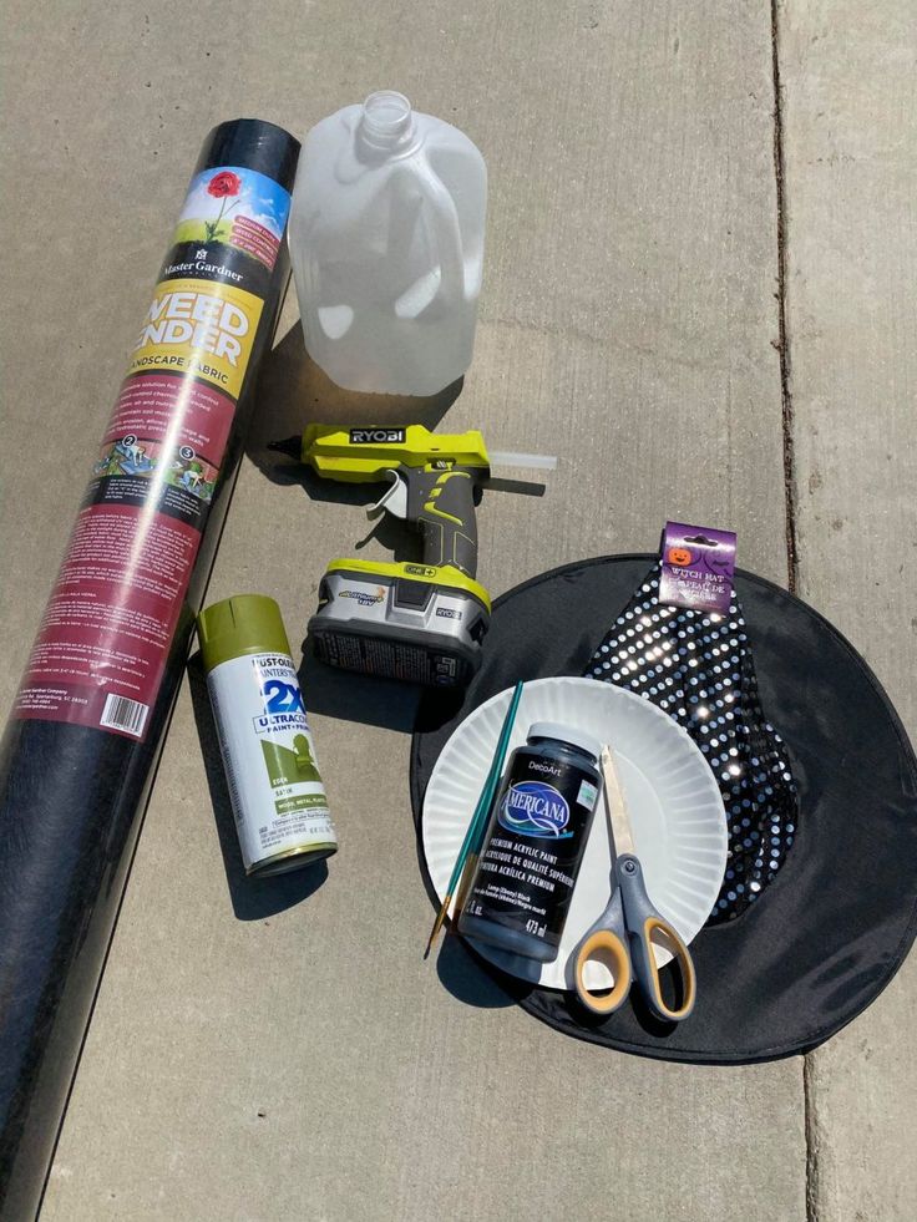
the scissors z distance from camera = 39.0 inches
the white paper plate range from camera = 41.2 inches
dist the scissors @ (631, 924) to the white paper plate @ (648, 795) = 4.1 inches
